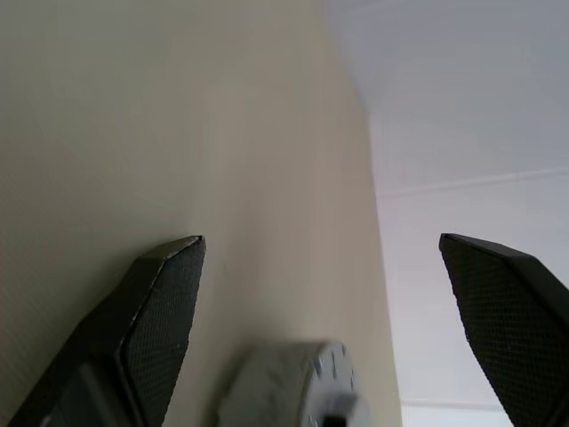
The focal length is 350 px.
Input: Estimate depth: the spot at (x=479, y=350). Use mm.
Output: It's 82 mm away.
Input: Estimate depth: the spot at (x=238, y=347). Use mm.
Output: It's 124 mm away.
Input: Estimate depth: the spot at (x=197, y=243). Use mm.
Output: It's 90 mm away.
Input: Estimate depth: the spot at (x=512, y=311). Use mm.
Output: It's 69 mm away.
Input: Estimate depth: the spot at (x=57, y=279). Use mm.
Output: It's 72 mm away.
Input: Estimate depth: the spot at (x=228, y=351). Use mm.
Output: It's 118 mm away.
